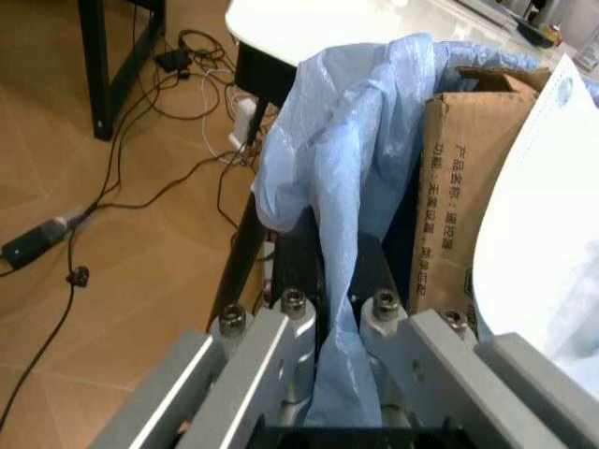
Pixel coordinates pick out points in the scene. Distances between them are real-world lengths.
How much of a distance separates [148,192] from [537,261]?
113.5 centimetres

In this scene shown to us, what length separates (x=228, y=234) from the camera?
1100 mm

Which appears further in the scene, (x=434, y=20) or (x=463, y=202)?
(x=434, y=20)

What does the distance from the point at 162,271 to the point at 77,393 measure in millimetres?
315

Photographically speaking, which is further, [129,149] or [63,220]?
[129,149]

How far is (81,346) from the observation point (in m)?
0.777

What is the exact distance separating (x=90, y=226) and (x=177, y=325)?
37.3cm

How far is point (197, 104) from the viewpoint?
1392 mm

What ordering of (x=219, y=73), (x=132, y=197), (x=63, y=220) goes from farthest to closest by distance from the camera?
(x=219, y=73)
(x=132, y=197)
(x=63, y=220)

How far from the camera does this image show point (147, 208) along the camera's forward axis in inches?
40.92

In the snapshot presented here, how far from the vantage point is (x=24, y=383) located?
705 millimetres

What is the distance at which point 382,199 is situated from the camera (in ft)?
0.533

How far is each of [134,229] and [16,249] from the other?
0.941 ft

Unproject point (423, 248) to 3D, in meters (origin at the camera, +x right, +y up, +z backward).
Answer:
(0.060, -0.008, -0.141)

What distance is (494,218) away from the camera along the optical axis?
0.431 feet

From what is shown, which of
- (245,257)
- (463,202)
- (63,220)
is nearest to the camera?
(463,202)

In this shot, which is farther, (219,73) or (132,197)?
(219,73)

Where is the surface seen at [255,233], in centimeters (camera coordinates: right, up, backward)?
(-6.5, -0.9, -49.8)

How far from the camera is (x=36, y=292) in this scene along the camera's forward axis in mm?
803

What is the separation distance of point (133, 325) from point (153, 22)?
1173mm

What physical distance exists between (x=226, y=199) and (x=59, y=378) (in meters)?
0.648

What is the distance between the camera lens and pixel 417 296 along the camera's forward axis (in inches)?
5.66

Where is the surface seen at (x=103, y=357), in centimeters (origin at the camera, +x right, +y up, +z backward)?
(-49.9, -25.7, -78.1)
